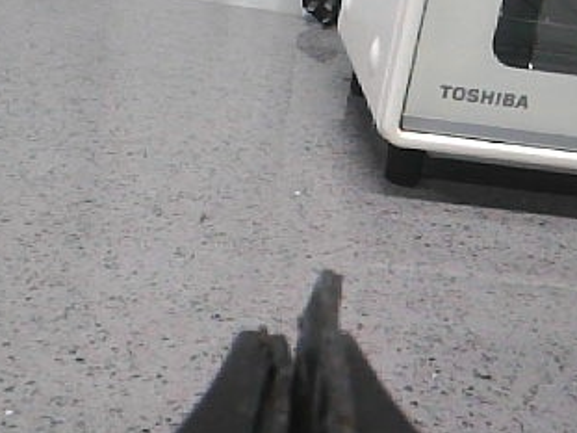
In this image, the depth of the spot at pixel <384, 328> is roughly 31.3 cm.
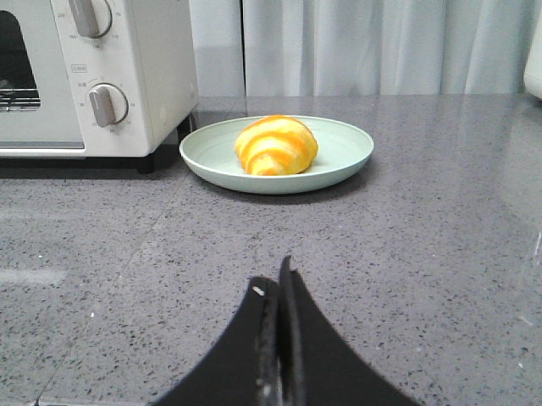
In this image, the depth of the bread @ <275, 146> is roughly 38.4 cm.
